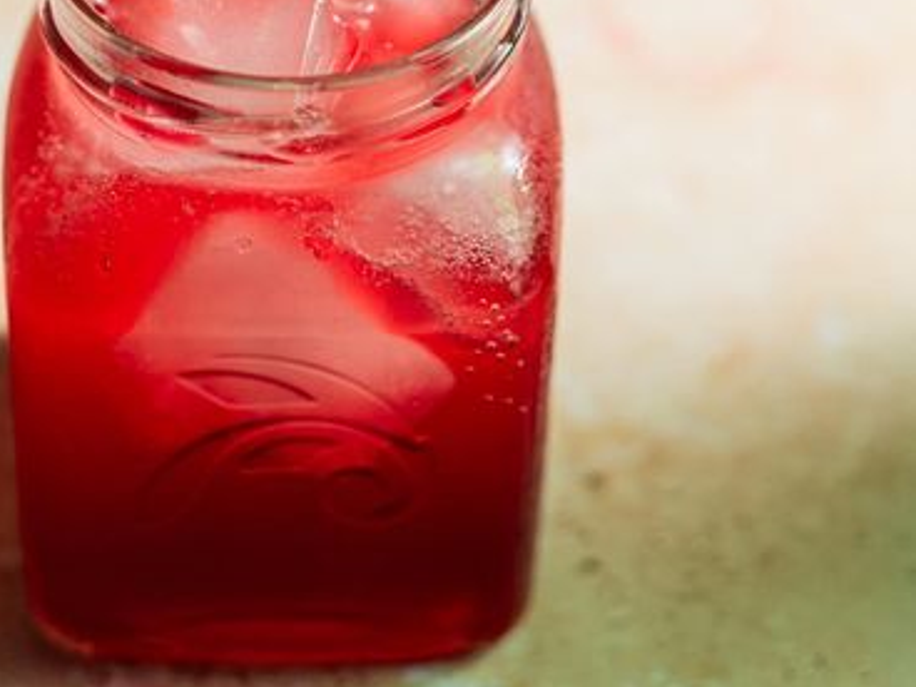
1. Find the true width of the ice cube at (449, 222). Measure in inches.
approximately 1.1 inches
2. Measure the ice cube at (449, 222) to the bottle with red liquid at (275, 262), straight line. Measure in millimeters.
approximately 26 millimeters
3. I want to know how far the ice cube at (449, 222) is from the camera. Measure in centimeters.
approximately 54.6 centimeters
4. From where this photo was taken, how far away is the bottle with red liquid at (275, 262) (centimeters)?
approximately 54.2 centimeters
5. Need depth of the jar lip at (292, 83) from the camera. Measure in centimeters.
approximately 52.9 centimeters
